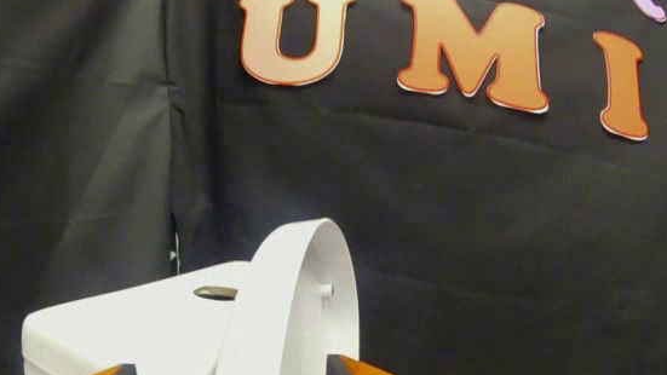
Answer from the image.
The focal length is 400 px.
Is the separation between the surface at (265, 153) and the camera under 48 cm? (yes/no) No.
Depth estimate for the surface at (201, 153), please. Measure in centimetres. 107.3 cm.
I want the depth gap: how far behind the surface at (528, 238) is the surface at (170, 93)? Measure in centimetres. 13.6 cm.
Compare the depth of the surface at (30, 213) and the surface at (484, 126); which is closer to the camera? The surface at (30, 213).
